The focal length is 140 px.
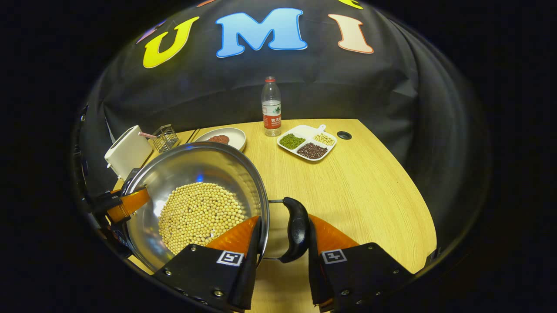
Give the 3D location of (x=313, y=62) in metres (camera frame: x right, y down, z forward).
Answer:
(0.126, -0.411, 0.387)

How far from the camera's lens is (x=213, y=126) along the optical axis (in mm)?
557

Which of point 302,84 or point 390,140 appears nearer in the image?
point 302,84

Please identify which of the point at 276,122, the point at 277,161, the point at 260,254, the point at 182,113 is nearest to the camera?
the point at 260,254

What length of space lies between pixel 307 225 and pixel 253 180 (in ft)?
0.268

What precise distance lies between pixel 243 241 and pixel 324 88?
576 millimetres

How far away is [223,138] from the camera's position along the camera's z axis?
0.438 meters

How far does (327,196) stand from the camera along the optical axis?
278mm

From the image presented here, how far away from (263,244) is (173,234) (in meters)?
0.171

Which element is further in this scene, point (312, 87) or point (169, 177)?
point (312, 87)

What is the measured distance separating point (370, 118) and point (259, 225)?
67.2cm

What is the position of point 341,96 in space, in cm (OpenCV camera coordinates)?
(25.4, -29.6, 47.7)

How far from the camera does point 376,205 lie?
24.2cm

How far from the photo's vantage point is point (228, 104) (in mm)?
495

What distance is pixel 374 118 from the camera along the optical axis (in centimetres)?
52.3

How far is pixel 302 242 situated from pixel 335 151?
0.344 m

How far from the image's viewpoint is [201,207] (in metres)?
0.186

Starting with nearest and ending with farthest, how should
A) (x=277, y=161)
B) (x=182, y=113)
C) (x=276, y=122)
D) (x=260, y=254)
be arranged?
(x=260, y=254) → (x=277, y=161) → (x=276, y=122) → (x=182, y=113)

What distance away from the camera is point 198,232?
15.3 cm

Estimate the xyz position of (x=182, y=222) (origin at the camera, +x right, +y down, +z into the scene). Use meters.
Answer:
(-0.156, 0.115, 0.162)

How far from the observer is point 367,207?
0.242 m

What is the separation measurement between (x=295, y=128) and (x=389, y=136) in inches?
19.75

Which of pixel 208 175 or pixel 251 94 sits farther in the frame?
pixel 251 94
